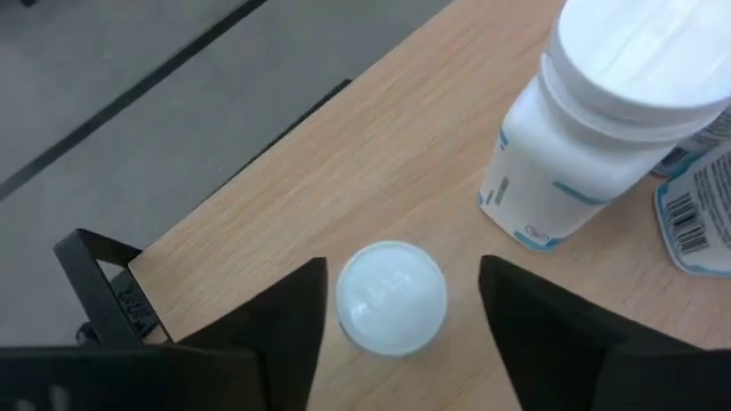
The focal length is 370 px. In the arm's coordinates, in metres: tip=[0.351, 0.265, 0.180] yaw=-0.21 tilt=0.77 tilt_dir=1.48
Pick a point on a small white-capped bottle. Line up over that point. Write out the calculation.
Small white-capped bottle: at (391, 297)
Going straight down, the gripper lands at: (403, 274)
Gap right in the picture ~ -0.002 m
Gap up in the picture ~ -0.012 m
Picture right, in the arm's axes = (cos(yaw), sin(yaw)) = (cos(-0.21), sin(-0.21)) = (0.978, -0.208)
Picture up, in the arm's axes = (-sin(yaw), cos(yaw)) = (0.208, 0.978)
Move = gap right * picture right + gap up * picture up = -0.002 * (0.978, -0.208) + (-0.012) * (0.208, 0.978) = (-0.004, -0.011) m
New position = tip + move = (0.351, 0.265) + (-0.004, -0.011) = (0.347, 0.254) m
Distance to move = sqrt((-0.004)**2 + (-0.011)**2) = 0.012 m
Already lined up (within 0.02 m)? 0.012 < 0.02, so yes
